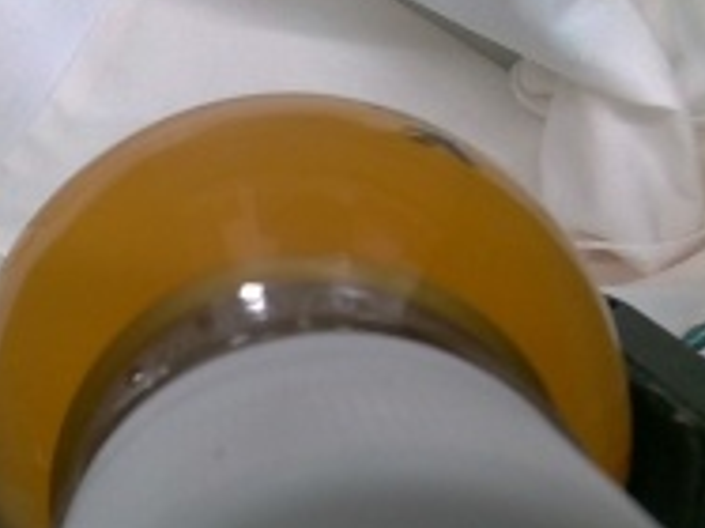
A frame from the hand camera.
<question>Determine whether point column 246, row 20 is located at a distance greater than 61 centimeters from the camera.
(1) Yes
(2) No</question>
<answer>2</answer>
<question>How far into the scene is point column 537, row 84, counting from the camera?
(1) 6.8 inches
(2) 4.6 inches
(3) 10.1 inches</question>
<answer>3</answer>
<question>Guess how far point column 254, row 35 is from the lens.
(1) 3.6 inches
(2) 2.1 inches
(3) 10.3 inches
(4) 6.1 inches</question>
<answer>3</answer>
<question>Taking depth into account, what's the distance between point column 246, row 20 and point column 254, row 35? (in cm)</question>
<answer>0.5 centimeters</answer>
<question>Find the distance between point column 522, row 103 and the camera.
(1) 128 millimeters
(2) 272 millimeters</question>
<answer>2</answer>
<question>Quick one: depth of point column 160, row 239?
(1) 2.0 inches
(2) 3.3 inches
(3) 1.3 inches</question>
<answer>2</answer>
